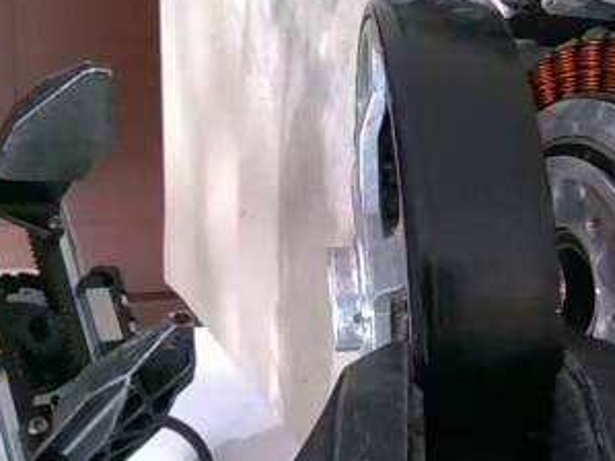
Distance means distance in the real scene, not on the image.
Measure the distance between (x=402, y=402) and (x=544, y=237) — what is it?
2.2 cm

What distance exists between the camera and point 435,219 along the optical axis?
0.080m

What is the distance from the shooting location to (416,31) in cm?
9.8

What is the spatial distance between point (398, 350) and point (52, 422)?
0.520ft

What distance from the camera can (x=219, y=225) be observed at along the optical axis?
523mm

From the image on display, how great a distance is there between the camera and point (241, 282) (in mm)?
470

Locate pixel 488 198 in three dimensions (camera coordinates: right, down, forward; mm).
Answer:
(19, -3, 82)

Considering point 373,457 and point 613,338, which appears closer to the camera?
point 373,457

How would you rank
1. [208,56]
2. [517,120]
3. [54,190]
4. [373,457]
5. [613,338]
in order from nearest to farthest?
1. [373,457]
2. [517,120]
3. [613,338]
4. [54,190]
5. [208,56]

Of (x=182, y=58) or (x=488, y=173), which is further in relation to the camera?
(x=182, y=58)

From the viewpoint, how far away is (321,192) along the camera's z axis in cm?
32.9

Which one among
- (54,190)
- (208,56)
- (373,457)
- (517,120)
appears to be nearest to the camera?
(373,457)

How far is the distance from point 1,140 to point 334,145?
12.0 centimetres

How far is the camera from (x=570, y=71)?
0.405ft

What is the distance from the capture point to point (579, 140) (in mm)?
120

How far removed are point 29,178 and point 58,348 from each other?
5.2cm

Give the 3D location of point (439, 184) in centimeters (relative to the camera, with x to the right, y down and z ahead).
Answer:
(1.4, -0.5, 8.2)

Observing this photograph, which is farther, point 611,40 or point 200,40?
point 200,40

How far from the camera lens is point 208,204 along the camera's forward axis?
55.2 cm

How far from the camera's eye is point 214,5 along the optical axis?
19.92 inches

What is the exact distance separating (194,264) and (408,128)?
539mm

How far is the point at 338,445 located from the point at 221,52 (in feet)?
1.457

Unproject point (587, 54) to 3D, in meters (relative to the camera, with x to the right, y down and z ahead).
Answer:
(0.042, -0.026, 0.119)
